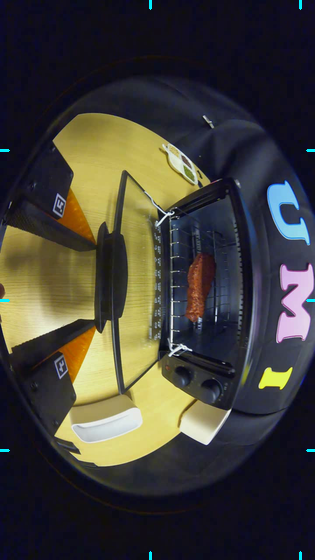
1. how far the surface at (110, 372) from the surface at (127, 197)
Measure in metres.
0.308
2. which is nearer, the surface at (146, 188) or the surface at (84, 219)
surface at (84, 219)
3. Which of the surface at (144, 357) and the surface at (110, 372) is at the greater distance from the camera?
surface at (144, 357)
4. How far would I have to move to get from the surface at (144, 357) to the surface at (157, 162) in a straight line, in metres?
0.463
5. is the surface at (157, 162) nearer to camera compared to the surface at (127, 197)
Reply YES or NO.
NO
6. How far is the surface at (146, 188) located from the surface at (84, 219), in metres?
0.209
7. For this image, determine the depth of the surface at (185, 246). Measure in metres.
0.286
